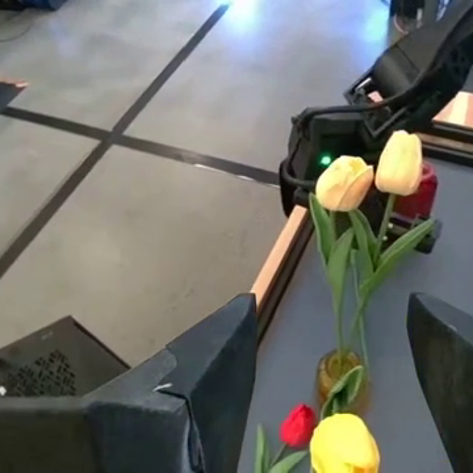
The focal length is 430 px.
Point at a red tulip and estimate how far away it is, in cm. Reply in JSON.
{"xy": [298, 422], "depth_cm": 46.3}
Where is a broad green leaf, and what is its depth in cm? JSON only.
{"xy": [325, 229], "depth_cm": 34.7}
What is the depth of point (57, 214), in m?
1.81
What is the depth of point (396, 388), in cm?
51.1
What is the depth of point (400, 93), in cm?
40.1
